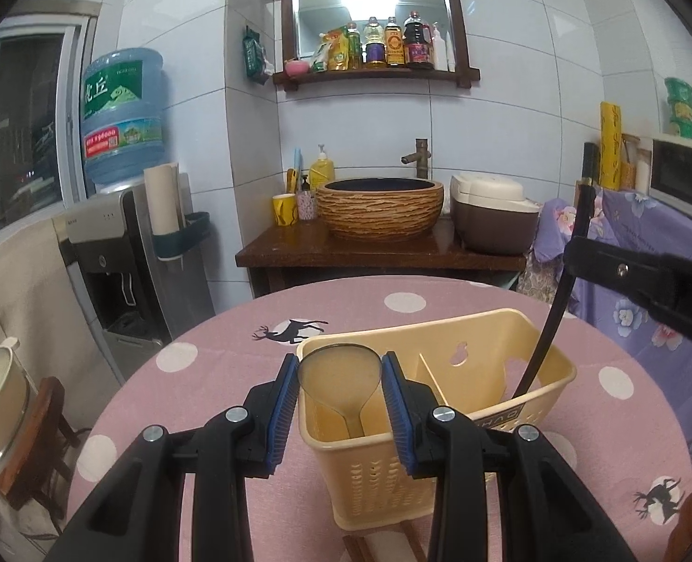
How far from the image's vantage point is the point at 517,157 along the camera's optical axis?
933mm

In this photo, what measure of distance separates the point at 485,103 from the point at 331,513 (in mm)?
1242

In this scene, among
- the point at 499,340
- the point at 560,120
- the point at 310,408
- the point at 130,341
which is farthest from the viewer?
the point at 560,120

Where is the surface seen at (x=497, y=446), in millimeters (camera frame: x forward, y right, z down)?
(63, 43, 46)

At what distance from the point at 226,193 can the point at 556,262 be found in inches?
36.53

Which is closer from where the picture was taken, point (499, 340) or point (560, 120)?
point (499, 340)

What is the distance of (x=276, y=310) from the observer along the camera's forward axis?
1.566 ft

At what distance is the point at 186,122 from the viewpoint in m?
0.658

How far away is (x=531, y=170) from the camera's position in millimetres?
943

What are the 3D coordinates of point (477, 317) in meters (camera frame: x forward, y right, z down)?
(0.167, 0.083, 0.023)

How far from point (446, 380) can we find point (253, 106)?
3.155ft

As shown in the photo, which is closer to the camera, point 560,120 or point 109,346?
point 109,346

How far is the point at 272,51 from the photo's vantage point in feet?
2.734

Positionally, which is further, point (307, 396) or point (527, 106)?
point (527, 106)

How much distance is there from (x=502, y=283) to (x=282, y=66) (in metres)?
1.102

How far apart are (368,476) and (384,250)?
63.1 centimetres

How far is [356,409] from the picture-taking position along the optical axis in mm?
114

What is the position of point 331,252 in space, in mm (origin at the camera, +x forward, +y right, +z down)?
(722, -36, -72)

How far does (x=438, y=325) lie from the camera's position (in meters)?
0.164

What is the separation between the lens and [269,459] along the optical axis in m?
0.061

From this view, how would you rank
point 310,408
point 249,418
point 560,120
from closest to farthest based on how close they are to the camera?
point 249,418
point 310,408
point 560,120

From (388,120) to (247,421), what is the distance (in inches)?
43.75

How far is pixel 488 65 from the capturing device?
0.781 metres
